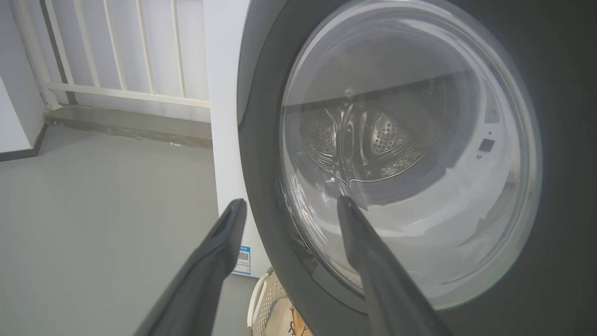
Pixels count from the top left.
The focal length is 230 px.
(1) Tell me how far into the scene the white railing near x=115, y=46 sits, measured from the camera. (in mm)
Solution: approx. 1059 mm
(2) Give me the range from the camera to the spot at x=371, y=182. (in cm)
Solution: approx. 44.9 cm
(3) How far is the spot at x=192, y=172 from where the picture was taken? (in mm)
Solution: approx. 1049 mm
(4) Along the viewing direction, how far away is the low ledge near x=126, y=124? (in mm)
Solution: approx. 1226 mm
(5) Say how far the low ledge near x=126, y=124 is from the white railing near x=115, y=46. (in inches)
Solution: approx. 15.3 in
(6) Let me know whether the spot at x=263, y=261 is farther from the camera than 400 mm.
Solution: yes
